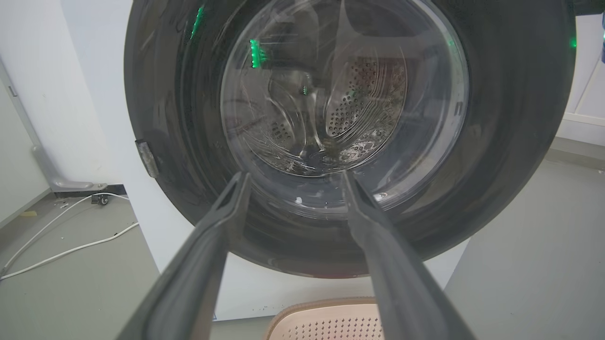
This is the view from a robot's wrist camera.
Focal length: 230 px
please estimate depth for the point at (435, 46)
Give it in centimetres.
28.8 centimetres
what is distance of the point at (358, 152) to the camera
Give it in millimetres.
395 millimetres
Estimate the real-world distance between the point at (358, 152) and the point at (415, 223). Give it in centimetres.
14.2 centimetres
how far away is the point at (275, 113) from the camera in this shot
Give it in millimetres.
344 millimetres
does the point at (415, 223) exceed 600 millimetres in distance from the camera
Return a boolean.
false
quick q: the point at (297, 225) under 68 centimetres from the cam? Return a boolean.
true
